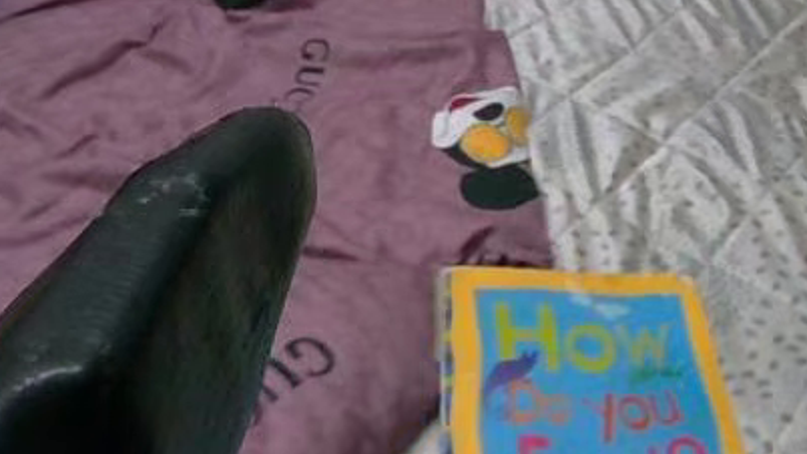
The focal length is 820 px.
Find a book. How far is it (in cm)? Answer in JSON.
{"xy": [593, 446], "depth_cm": 42.1}
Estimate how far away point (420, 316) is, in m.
0.46
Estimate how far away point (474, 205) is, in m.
0.55
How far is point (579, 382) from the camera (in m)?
0.45
